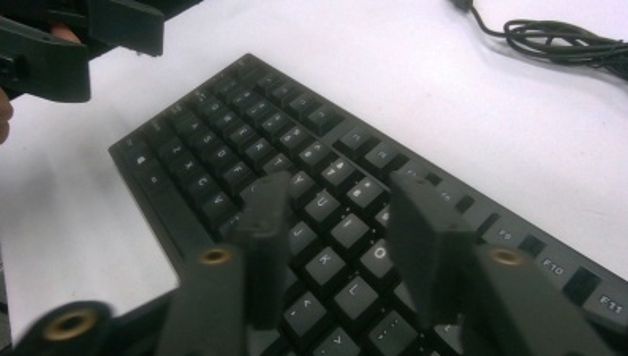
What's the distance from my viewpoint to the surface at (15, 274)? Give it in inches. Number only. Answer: 8.1
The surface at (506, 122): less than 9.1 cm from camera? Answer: Nope.
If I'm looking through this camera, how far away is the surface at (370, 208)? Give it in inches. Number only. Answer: 6.3
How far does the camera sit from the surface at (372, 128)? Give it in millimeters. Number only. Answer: 191
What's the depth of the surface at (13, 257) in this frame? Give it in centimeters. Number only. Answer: 21.3
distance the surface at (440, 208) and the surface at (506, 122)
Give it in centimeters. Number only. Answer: 15.3
